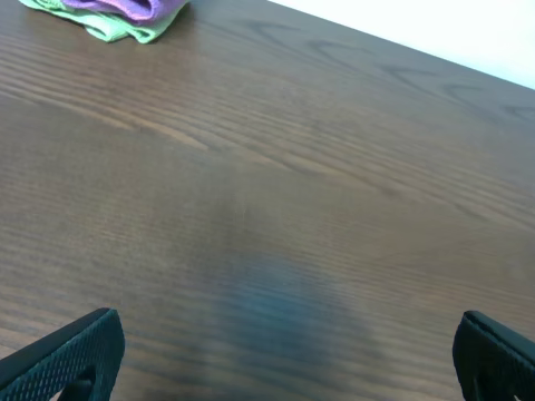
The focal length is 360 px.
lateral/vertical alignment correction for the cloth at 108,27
It needs 7in left and 3in up.
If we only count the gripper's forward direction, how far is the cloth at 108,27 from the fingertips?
13in along the approach axis.
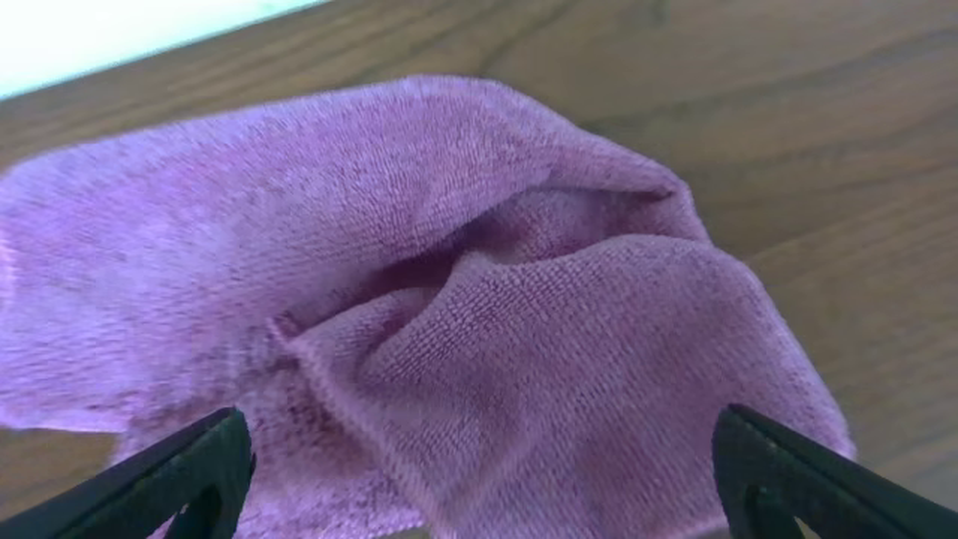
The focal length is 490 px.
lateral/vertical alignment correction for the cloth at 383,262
It needs 1in left and 1in up.
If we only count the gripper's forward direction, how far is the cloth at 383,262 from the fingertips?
2in along the approach axis.
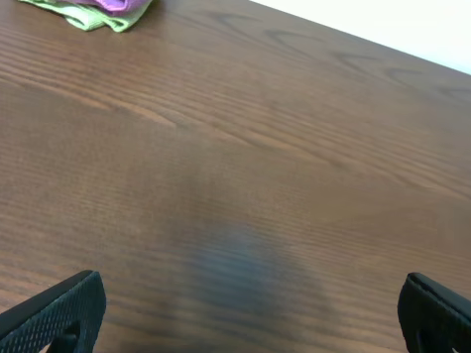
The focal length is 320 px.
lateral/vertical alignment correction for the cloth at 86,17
It needs 7in left and 3in up.
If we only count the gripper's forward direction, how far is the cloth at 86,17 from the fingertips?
13in along the approach axis.
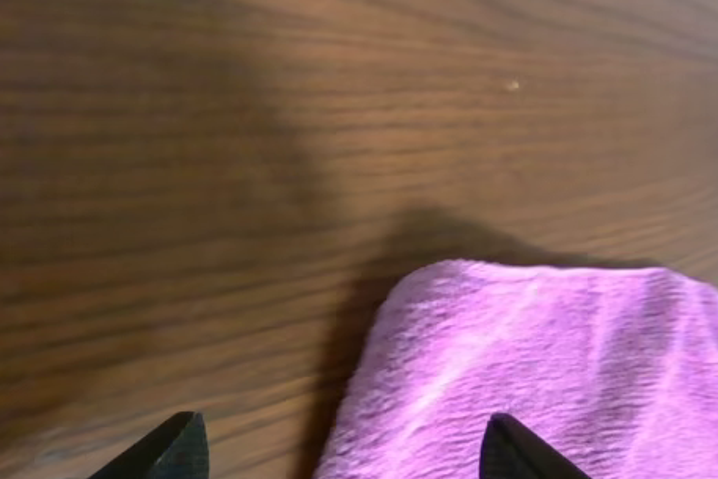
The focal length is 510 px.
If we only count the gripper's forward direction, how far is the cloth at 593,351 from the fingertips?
4in along the approach axis.
